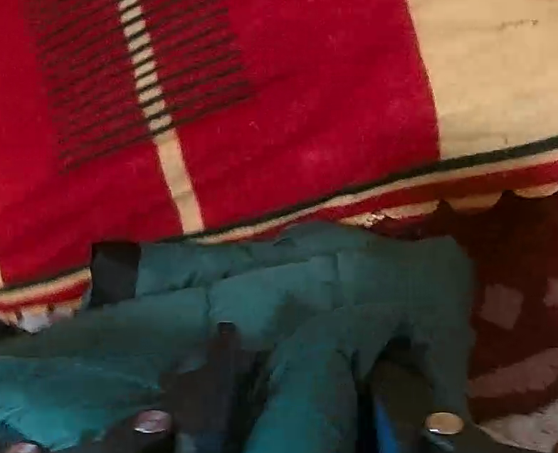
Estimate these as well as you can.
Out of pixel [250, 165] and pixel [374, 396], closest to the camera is pixel [374, 396].
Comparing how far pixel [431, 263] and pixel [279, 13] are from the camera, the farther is pixel [279, 13].
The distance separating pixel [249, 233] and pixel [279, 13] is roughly 0.12 meters.
